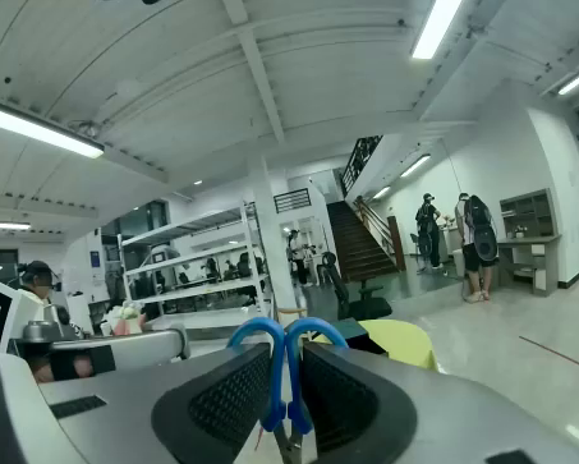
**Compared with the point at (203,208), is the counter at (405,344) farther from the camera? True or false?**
False

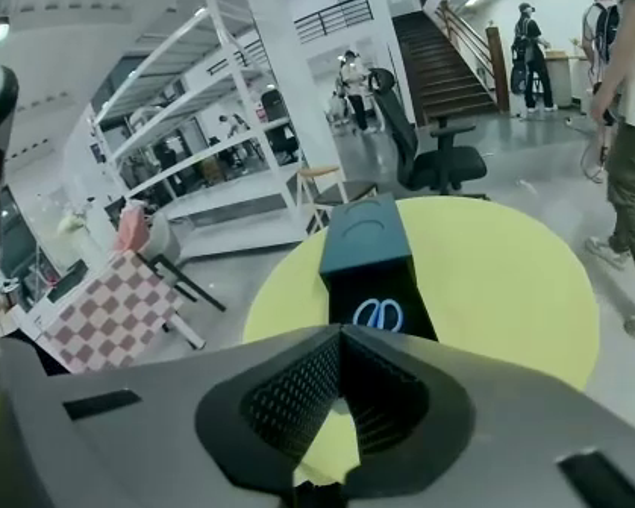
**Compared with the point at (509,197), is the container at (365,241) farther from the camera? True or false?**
False

